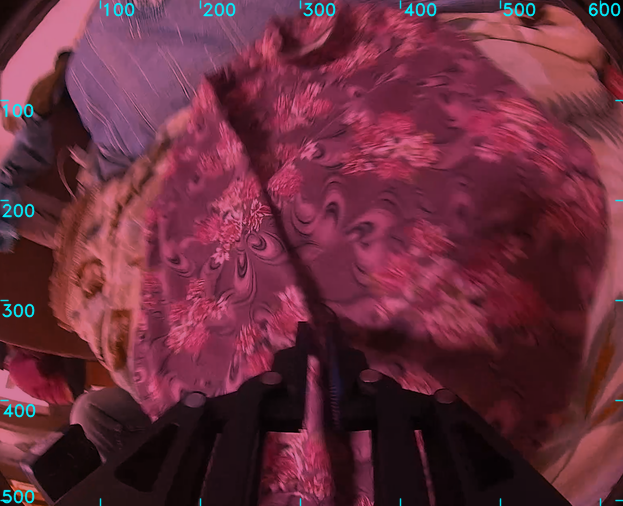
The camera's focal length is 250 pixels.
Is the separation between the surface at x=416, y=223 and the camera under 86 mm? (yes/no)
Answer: No.
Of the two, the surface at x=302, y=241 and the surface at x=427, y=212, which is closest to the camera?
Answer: surface at x=427, y=212
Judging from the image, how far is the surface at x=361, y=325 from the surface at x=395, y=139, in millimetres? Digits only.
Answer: 115
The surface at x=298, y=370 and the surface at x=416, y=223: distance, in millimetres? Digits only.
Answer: 88
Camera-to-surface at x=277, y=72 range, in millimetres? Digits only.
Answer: 239
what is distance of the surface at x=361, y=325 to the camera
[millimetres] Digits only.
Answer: 122
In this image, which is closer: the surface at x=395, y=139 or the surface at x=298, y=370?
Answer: surface at x=298, y=370
